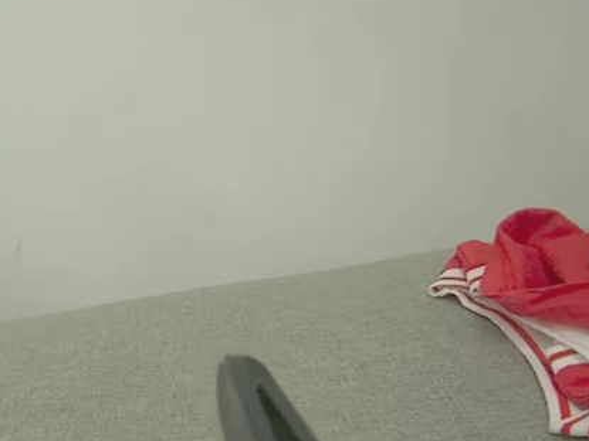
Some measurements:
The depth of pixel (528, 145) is 65.4 centimeters.
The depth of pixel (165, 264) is 63.4 centimeters.
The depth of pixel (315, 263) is 65.8 centimeters.
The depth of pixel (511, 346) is 36.7 centimeters.
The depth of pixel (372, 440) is 30.0 centimeters.
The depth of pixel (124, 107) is 58.8 centimeters.
